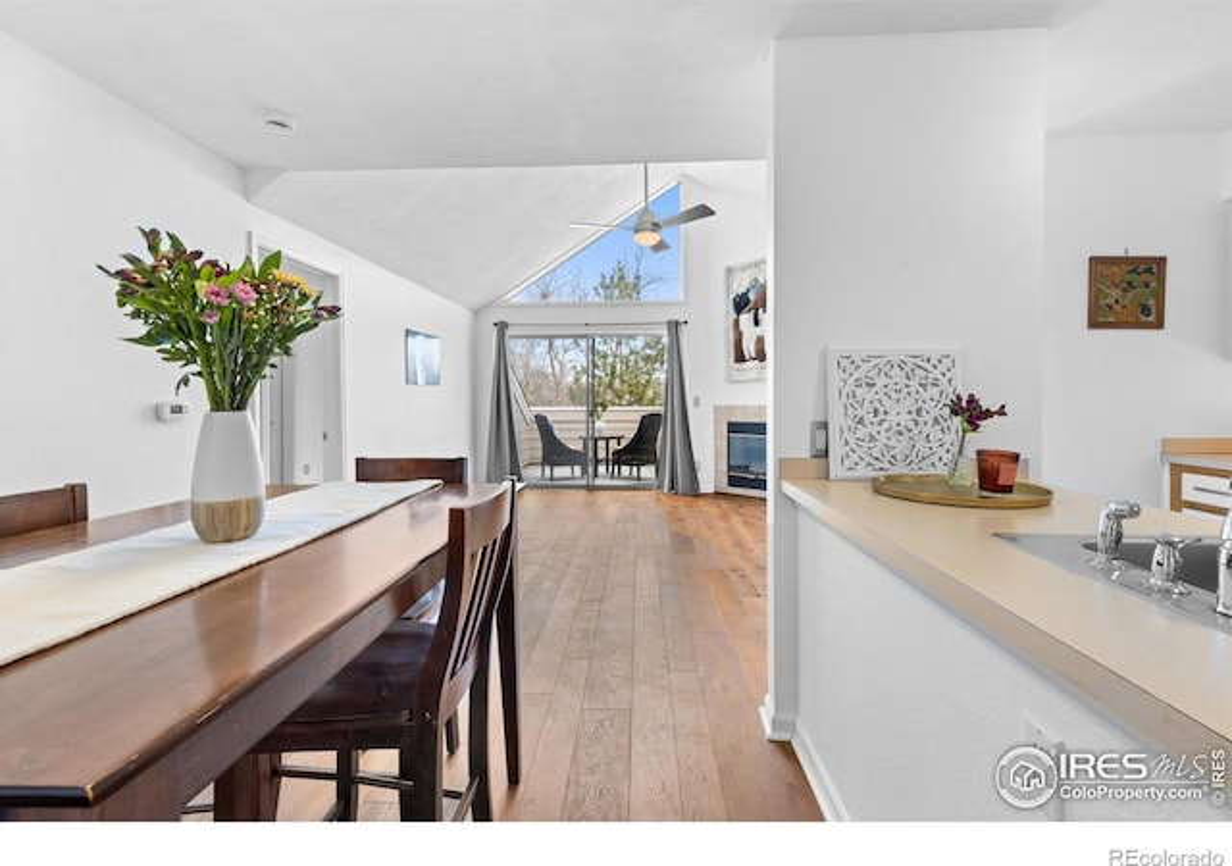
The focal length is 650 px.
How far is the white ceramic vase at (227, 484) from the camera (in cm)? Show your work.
Edge pixels: (228, 411), (227, 543)
Actual span ≈ 27.2 cm
Apparent span = √((228 - 227)² + (543 - 411)²) = 132 px
Depth = focal length · actual span / apparent span = 650 · 27.2 / 132 = 133.9 cm
